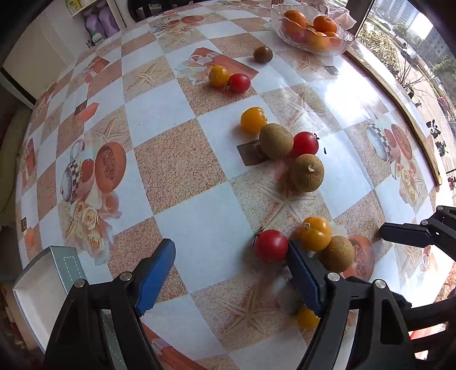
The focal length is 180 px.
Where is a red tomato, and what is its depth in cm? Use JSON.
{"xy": [271, 243], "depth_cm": 10.6}
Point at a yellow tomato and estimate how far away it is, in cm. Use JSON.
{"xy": [314, 233], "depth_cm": 10.4}
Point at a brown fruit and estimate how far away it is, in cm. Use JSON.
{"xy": [307, 170], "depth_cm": 10.8}
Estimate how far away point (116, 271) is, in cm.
11.8
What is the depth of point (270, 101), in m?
0.147
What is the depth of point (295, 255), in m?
0.097
